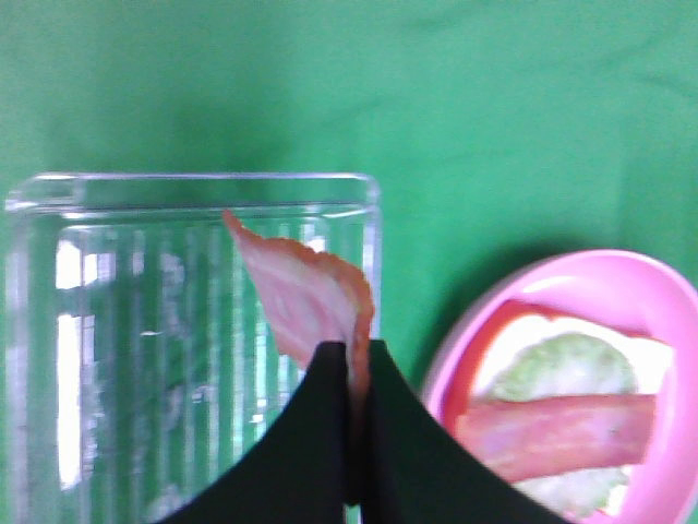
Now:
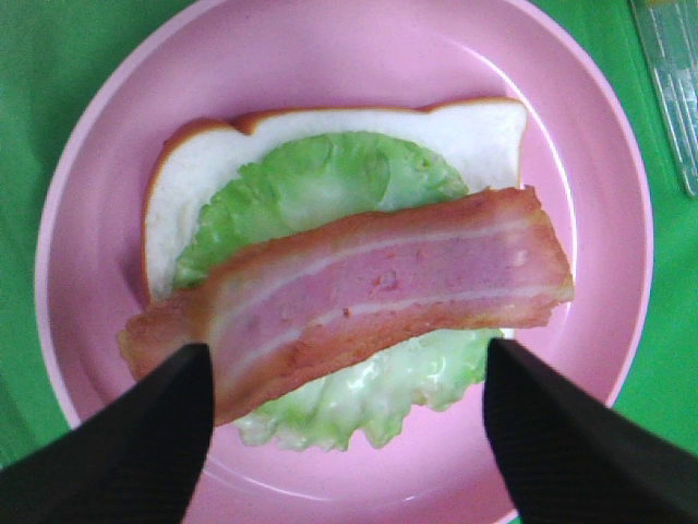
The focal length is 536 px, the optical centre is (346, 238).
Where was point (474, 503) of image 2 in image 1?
out of view
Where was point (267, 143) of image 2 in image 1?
[559, 330]
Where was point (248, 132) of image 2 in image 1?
[551, 321]
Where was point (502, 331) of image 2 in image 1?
[629, 480]
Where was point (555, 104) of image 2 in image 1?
[686, 354]
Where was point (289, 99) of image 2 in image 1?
[559, 305]
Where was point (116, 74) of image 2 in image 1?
[520, 278]
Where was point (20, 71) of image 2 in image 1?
[438, 244]
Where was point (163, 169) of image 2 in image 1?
[503, 327]
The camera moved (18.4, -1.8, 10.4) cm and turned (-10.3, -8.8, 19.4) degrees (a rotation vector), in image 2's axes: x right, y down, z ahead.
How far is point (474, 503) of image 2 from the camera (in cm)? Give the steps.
Match in image 1: out of view, so can't triangulate
Depth: about 21.0 cm
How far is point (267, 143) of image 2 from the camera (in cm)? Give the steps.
Match in image 1: (559, 330)
Lens distortion: small
Without the rotation = (559, 330) rotated by (10.3, 8.8, -19.4) degrees = (663, 142)
Shift in x = 663 - 267 = 396 px
Pixels from centre = 663 - 346 = 317 px
Depth = (focal length * move right - pixels from centre * move ahead) / shift = (536 * 18.4 - 317 * 10.4) / 396 = (9862.4 - 3296.8) / 396 = 6565.6 / 396 = 16.6 cm
